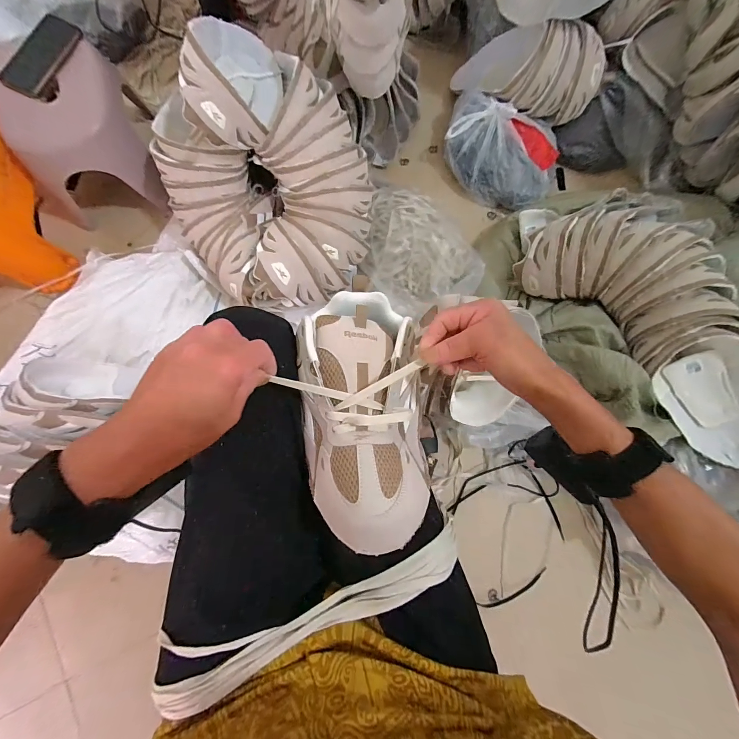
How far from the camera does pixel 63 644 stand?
1.909ft

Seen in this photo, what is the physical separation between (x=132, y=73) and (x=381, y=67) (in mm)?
724

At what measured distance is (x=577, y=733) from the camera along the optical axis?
219mm

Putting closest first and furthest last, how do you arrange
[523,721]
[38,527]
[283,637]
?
1. [38,527]
2. [523,721]
3. [283,637]

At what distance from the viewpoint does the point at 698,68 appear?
636mm

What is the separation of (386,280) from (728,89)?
0.710 meters

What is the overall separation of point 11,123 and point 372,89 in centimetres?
66.3

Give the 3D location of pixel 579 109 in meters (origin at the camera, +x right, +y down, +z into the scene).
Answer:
(0.453, -0.559, 0.711)

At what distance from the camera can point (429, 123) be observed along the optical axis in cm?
82.3

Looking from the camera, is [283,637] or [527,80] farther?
[527,80]

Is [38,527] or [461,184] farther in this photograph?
[461,184]

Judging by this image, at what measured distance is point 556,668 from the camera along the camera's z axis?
2.194ft

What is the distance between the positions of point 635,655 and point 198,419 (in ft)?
2.795

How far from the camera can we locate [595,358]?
0.567 m

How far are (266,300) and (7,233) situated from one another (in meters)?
0.547

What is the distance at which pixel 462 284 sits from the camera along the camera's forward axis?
0.724 meters

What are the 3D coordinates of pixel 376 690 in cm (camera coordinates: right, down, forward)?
(0.5, 26.0, 26.8)

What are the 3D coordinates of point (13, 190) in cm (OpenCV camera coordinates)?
(-69.4, -34.9, 64.4)

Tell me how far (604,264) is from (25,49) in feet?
3.597

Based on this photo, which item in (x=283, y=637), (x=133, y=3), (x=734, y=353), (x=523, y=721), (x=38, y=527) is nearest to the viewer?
(x=38, y=527)

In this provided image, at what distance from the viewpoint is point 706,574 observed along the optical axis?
0.706 ft

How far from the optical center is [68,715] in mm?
571

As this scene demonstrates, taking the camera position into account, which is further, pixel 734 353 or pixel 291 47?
pixel 291 47
